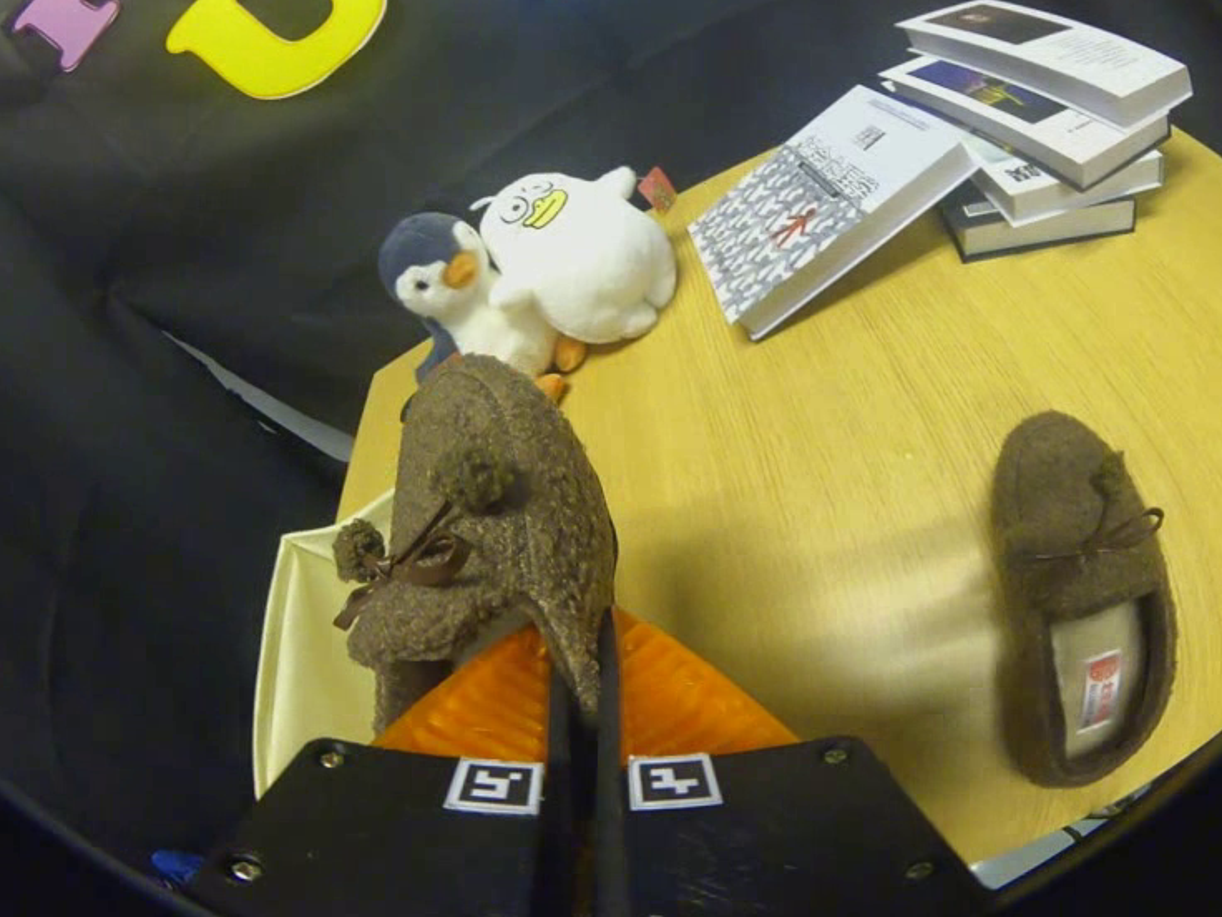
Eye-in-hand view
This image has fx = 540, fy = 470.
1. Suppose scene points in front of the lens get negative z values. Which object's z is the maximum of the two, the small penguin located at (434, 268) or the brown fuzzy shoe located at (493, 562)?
The brown fuzzy shoe
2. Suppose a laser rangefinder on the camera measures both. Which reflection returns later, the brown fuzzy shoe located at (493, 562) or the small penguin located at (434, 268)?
The small penguin
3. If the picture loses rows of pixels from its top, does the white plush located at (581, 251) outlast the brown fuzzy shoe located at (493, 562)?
No
